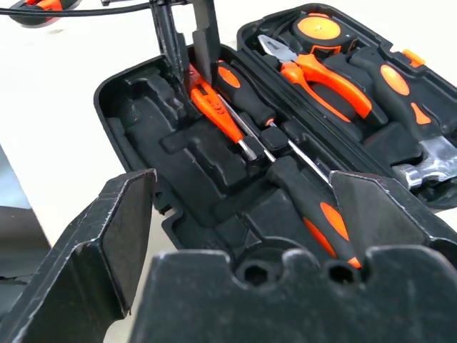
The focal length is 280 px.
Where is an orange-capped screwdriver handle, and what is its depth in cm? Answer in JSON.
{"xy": [205, 98], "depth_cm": 22.9}
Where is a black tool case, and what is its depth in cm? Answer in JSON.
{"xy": [229, 210], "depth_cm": 19.9}
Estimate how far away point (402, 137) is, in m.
0.23
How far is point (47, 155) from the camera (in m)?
0.23
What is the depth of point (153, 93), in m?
0.25
